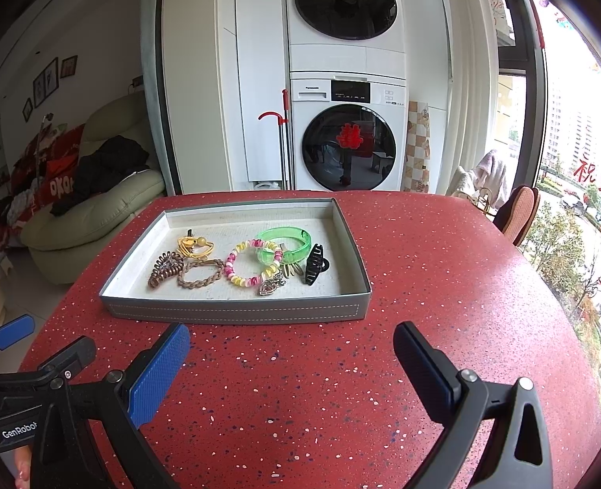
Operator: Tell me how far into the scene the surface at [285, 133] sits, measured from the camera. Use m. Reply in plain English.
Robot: Along the camera's viewing axis, the surface at [285, 133] is 0.976 m out.
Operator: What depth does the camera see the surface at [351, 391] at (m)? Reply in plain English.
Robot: From the look of it, the surface at [351, 391] is 0.161 m from the camera.
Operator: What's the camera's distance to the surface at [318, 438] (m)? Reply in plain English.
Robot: From the viewpoint of this photo, the surface at [318, 438] is 0.130 m away.
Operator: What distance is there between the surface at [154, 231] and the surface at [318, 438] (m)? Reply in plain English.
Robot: The distance from the surface at [154, 231] to the surface at [318, 438] is 0.357 m.
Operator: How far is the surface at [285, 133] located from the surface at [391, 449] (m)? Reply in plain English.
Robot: The actual distance between the surface at [285, 133] and the surface at [391, 449] is close to 1.072 m.
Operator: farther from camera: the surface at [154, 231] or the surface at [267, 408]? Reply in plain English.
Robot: Of the surface at [154, 231] and the surface at [267, 408], the camera is farther from the surface at [154, 231].
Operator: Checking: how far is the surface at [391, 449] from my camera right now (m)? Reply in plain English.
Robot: Relative to the camera, the surface at [391, 449] sits at a depth of 0.116 m.
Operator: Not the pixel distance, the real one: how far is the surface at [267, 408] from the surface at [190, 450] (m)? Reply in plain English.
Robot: The Euclidean distance from the surface at [267, 408] to the surface at [190, 450] measures 0.072 m.
